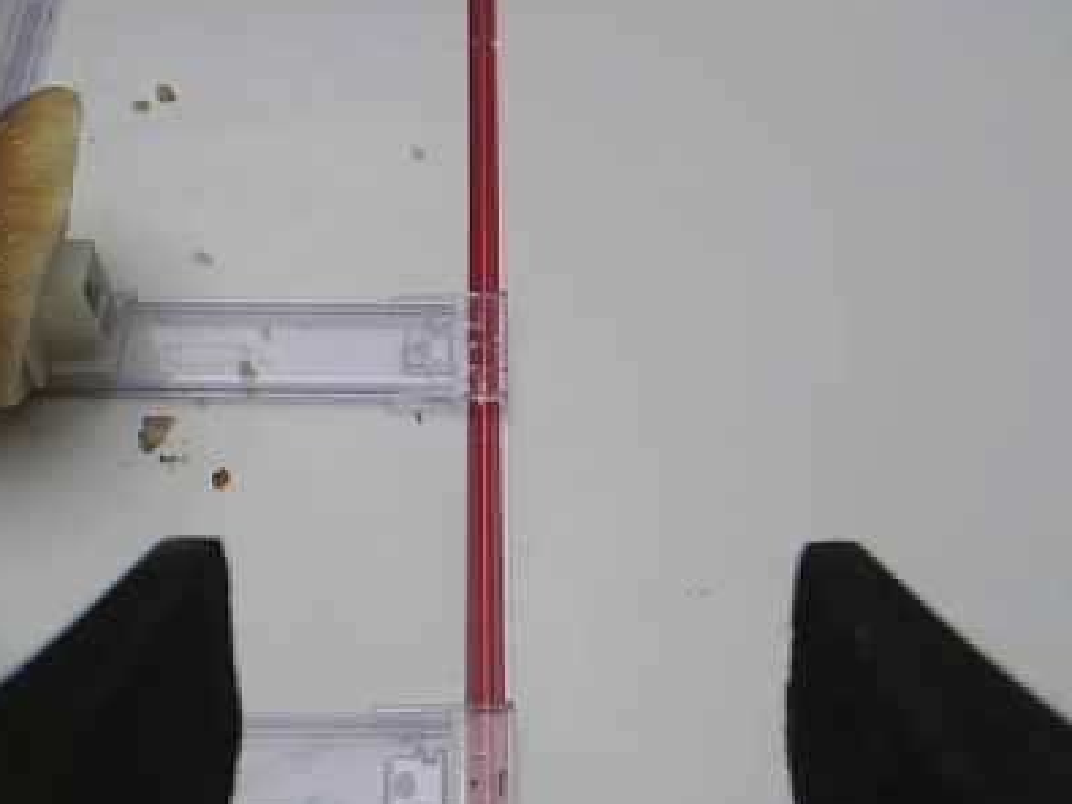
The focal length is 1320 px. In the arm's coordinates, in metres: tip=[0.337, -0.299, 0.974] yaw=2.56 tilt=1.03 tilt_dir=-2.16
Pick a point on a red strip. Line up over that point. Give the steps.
Red strip: at (484, 349)
Spot straight below the gripper: below the picture
Error right in the picture ~ -0.004 m
Error up in the picture ~ 0.183 m
Picture right, in the arm's axes = (cos(yaw), sin(yaw)) = (cos(2.56), sin(2.56)) = (-0.836, 0.549)
Picture up, in the arm's axes = (-sin(yaw), cos(yaw)) = (-0.549, -0.836)
Move = error right * picture right + error up * picture up = -0.004 * (-0.836, 0.549) + 0.183 * (-0.549, -0.836) = (-0.097, -0.155) m
Target = tip + move = (0.337, -0.299) + (-0.097, -0.155) = (0.240, -0.454) m
Distance to move = sqrt((-0.097)**2 + (-0.155)**2) = 0.183 m
Already lined up (within 0.02 m)? 0.183 >= 0.02, so no
